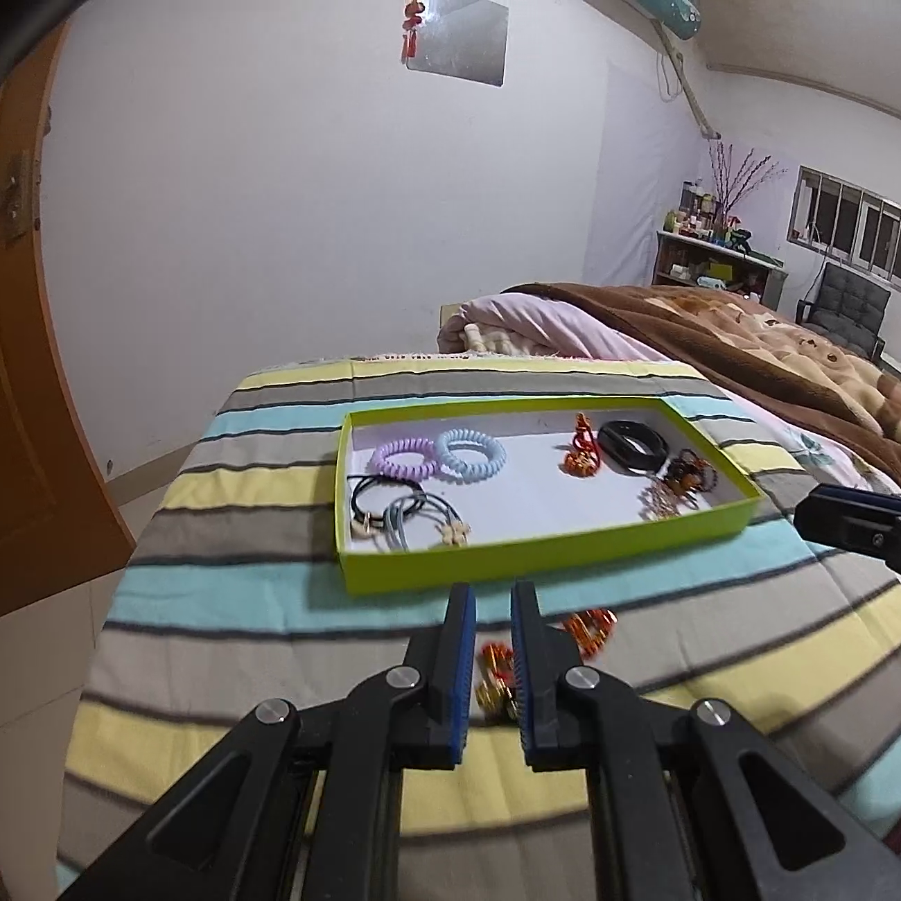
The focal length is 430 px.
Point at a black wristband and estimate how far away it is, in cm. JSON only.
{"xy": [619, 436], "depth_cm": 33.5}
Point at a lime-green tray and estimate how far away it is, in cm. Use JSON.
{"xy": [396, 570], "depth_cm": 20.8}
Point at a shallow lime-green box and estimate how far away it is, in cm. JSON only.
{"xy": [530, 486], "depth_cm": 30.2}
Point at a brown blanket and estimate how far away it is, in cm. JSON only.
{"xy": [649, 314], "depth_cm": 77.2}
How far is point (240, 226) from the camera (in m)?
0.837
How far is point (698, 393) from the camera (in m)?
0.472
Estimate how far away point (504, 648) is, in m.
0.195
